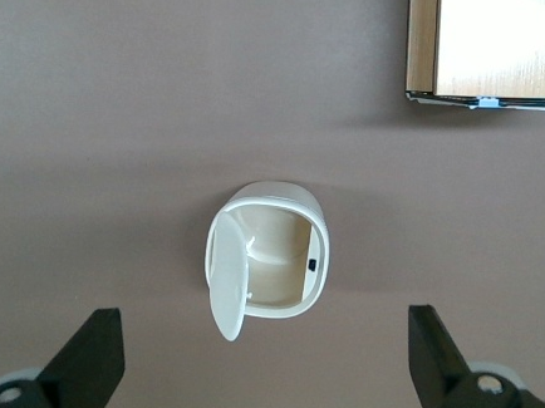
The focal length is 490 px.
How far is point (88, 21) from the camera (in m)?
0.633
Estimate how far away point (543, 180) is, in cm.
64.3
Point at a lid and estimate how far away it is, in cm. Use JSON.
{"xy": [229, 255], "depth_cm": 51.6}
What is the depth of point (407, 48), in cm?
62.7
